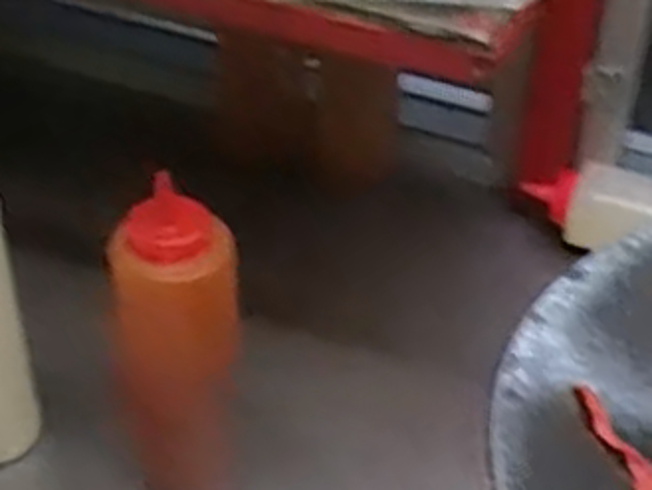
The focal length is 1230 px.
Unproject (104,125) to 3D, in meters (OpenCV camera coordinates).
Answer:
(-0.167, -0.088, 0.956)

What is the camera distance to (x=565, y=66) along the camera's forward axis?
2.832ft

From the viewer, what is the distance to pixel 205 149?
96.3cm

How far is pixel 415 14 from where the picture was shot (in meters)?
0.557

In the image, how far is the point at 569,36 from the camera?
2.802ft

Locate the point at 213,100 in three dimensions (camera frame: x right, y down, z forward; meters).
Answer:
(-0.088, -0.112, 0.995)

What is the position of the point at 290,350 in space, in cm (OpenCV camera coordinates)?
(-2.3, 6.9, 79.5)

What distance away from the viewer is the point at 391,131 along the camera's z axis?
3.105 feet

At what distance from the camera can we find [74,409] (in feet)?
2.486

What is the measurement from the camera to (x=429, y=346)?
88.9cm

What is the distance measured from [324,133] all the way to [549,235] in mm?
191

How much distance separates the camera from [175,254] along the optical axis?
1.962 ft

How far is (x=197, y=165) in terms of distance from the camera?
0.957 meters
